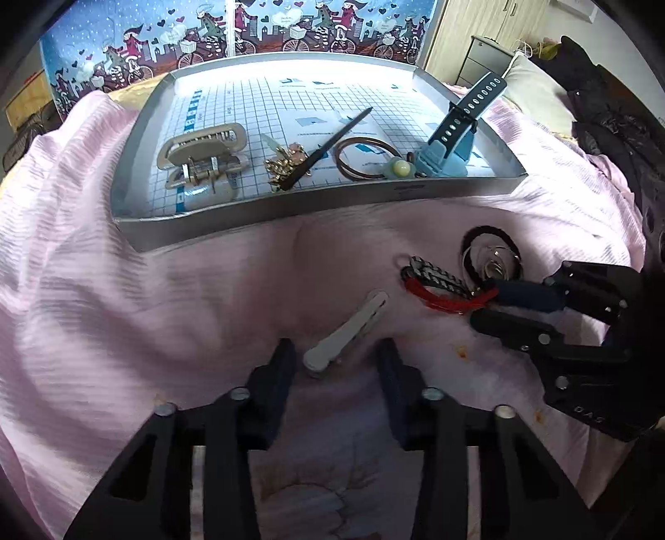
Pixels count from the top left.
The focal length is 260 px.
Depth estimate for the small gold trinket, please. In cm, please. Answer "unknown" if you can't see it.
Answer: Roughly 14.4 cm
In this image, is the grey tray located at (289,205) over 8.2 cm away from the camera? Answer "unknown" if you can't see it.
Answer: Yes
Is it more than 40 cm from the camera to point (315,110)?
Answer: No
How much distance separates the camera from the pink bedsheet located at (125,290) in cm? Answer "unknown" if you can't see it.
Answer: Roughly 10.7 cm
Give me the range from the camera to point (509,300). In cm, please.
Answer: Roughly 13.6 cm
